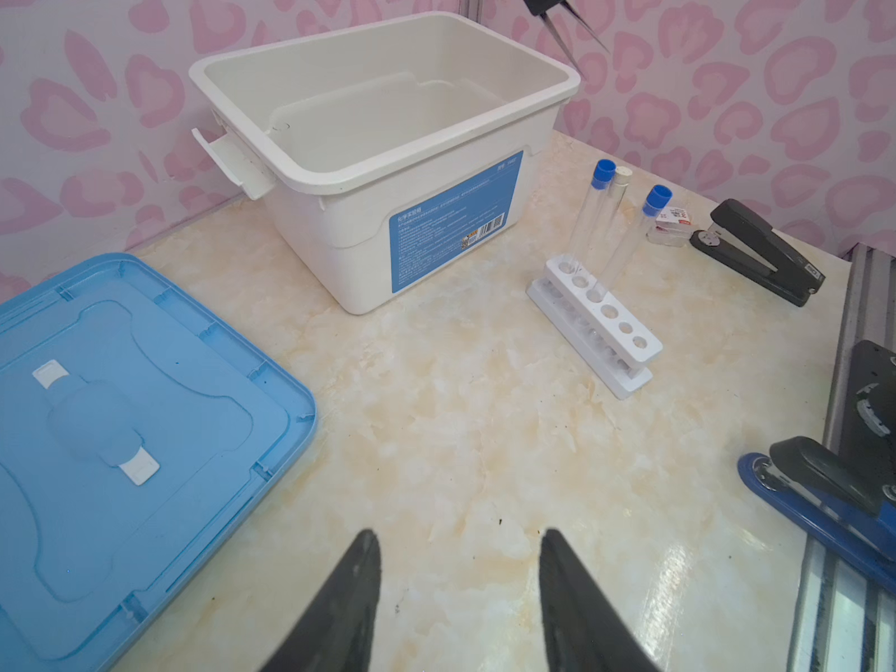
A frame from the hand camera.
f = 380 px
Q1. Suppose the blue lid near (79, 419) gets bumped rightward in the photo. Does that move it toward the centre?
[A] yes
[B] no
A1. [A]

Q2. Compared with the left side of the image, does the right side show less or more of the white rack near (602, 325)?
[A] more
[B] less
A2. [A]

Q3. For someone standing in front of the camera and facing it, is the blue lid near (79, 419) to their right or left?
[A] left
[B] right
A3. [B]

